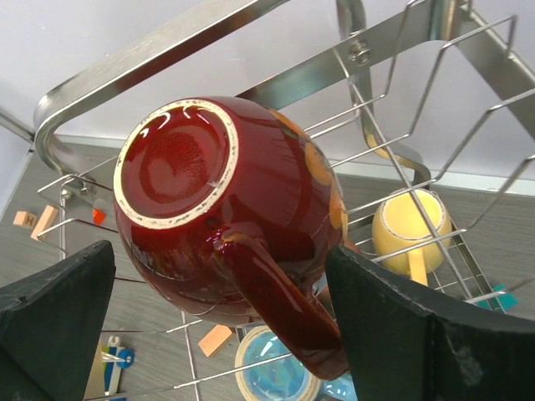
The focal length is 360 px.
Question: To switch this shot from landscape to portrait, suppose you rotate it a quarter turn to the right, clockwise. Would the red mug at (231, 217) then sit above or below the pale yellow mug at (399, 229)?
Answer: Above.

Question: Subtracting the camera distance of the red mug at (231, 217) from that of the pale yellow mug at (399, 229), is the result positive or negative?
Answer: Positive.

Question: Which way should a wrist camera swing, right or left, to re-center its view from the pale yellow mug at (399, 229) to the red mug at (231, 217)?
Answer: Left.

